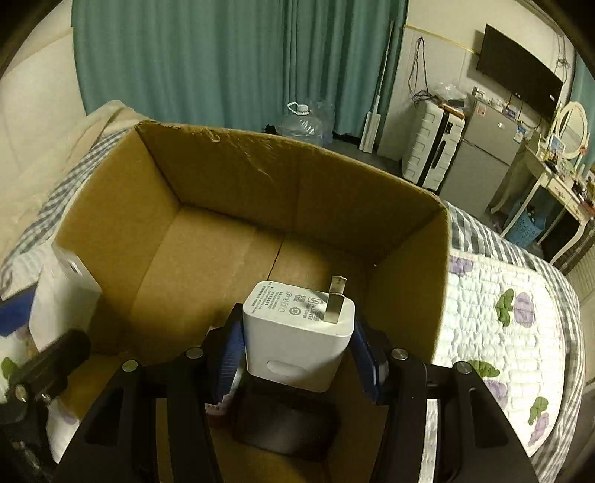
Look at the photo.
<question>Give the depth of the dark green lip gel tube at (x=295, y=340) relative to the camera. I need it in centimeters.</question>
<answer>The camera can't see the dark green lip gel tube from here.</answer>
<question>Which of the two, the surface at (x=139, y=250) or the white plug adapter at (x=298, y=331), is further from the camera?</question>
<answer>The surface at (x=139, y=250)</answer>
